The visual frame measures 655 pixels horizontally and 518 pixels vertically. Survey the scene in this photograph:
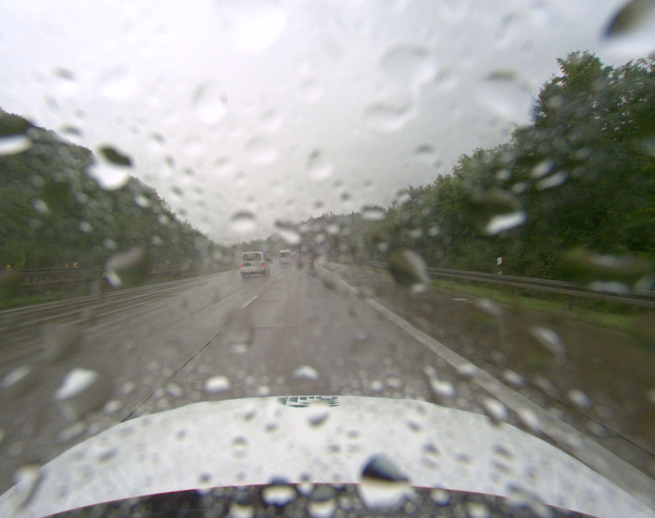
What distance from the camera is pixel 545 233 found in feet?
57.9

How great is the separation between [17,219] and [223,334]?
5395 centimetres

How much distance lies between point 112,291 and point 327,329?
54.2 ft

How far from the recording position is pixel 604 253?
15281mm

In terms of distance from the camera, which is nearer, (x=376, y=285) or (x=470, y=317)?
(x=470, y=317)

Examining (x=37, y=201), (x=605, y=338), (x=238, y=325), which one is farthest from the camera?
(x=37, y=201)

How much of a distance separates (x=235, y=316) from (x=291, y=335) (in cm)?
282

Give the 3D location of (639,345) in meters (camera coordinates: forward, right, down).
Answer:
(6.38, 4.89, 1.35)

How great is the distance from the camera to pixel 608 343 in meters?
6.55

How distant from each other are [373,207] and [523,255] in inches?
1955

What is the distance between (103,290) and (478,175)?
22155 mm

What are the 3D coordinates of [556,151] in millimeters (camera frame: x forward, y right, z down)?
(15992, 9182, -4286)

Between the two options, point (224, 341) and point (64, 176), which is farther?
point (64, 176)

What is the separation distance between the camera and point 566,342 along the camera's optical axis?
21.9ft

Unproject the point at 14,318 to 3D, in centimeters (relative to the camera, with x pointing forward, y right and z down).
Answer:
(1257, -1094, 205)

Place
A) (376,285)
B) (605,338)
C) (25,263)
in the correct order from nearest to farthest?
(605,338) → (376,285) → (25,263)

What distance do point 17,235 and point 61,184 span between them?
1356 cm

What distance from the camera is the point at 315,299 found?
6682 cm

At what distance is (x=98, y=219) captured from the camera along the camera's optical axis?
67.7 m

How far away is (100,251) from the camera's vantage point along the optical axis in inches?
2527

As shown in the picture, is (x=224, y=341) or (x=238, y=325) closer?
(x=224, y=341)

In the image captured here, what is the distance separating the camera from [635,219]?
12.7 m

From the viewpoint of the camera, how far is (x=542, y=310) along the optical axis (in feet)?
32.2
